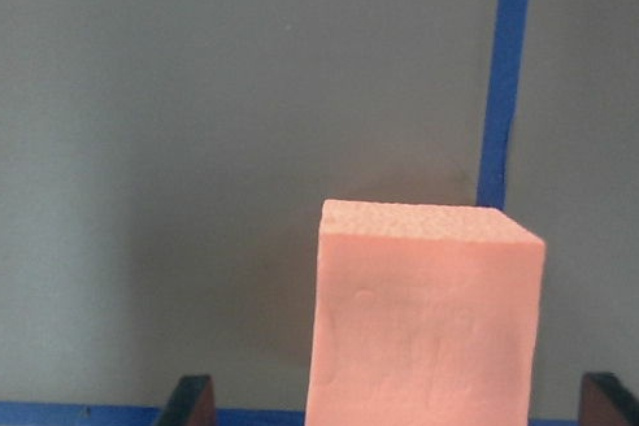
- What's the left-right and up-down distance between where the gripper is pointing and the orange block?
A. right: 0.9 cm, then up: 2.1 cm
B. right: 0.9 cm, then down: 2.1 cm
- A
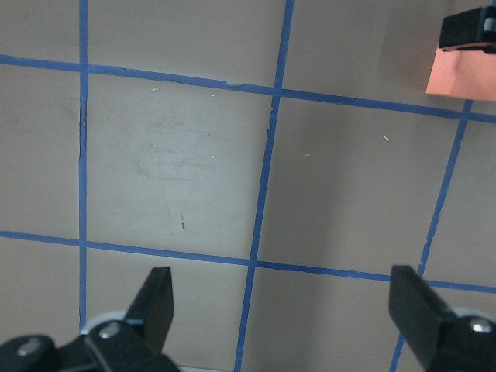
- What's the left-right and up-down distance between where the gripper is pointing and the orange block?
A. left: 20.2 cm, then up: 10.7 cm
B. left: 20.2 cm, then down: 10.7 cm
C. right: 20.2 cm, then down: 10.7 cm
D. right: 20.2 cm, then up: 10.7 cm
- D
